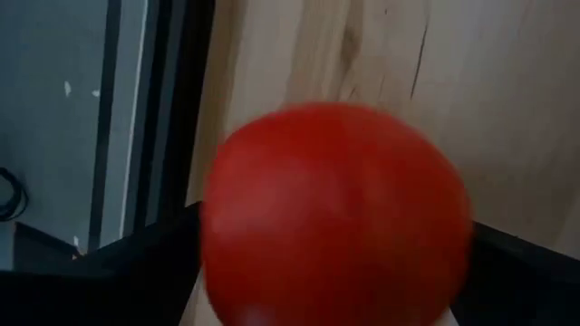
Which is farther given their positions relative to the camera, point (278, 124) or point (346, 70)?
point (346, 70)

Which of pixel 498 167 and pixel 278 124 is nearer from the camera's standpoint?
pixel 278 124

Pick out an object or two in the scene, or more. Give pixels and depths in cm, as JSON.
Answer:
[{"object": "red apple", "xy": [335, 213], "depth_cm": 6.4}]

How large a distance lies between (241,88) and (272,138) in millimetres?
66

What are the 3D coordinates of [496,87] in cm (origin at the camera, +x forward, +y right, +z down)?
(10.1, 7.1, -2.7)

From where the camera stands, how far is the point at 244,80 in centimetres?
12.9

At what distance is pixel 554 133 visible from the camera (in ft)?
0.320

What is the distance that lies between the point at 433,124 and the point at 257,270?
83 mm

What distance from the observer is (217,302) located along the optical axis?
0.074 meters

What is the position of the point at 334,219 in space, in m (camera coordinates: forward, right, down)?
(0.063, 0.009, 0.012)

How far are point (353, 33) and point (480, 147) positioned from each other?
63 millimetres

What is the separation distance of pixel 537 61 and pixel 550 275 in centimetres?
7.5

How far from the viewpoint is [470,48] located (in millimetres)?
102

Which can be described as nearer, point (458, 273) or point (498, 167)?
point (458, 273)

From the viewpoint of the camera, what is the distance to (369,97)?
114 mm

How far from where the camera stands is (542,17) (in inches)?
3.74

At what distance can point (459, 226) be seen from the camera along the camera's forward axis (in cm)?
7.4

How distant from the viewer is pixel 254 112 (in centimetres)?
13.0
